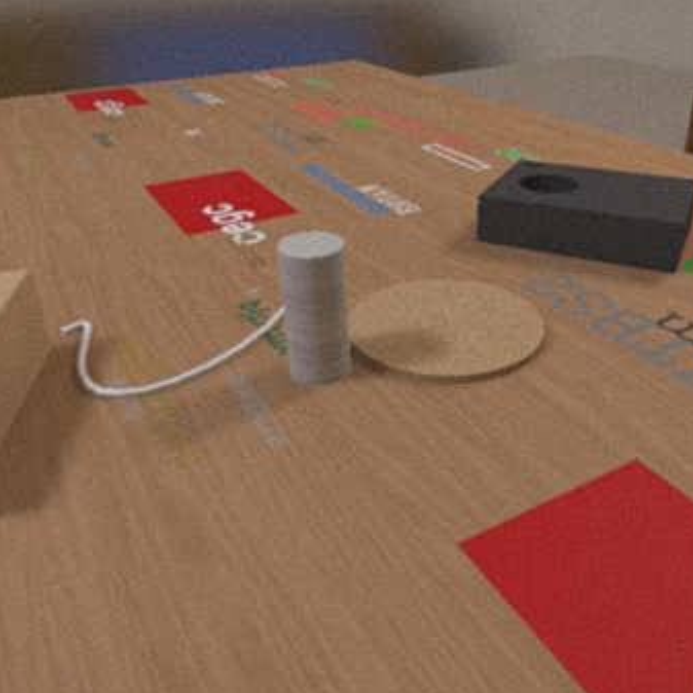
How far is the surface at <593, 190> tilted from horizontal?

0 degrees

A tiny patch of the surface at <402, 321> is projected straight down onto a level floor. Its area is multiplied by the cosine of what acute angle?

0 degrees

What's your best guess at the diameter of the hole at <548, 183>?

3 cm

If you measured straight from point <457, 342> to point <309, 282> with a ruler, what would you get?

7 cm

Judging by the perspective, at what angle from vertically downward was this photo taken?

59 degrees

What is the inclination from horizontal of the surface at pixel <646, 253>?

90 degrees

